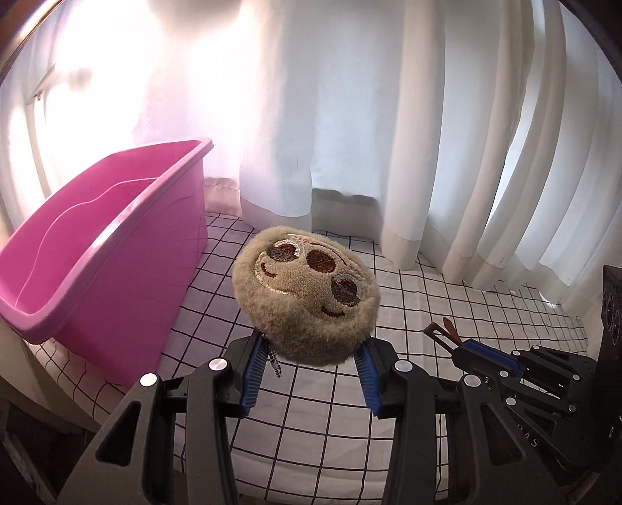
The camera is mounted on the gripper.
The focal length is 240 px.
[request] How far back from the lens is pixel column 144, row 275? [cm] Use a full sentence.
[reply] The distance from the camera to pixel column 144, row 275 is 19.6 cm.
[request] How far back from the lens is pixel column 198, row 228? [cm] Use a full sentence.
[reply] The distance from the camera to pixel column 198, row 228 is 34.9 cm.
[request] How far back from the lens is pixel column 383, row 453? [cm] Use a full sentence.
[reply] The distance from the camera to pixel column 383, row 453 is 18.8 cm.
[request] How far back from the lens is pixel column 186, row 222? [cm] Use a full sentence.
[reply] The distance from the camera to pixel column 186, row 222 is 29.3 cm.
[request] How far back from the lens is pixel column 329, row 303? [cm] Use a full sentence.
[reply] The distance from the camera to pixel column 329, row 303 is 9.5 cm.
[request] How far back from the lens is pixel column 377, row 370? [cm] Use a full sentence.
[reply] The distance from the camera to pixel column 377, row 370 is 7.8 cm.
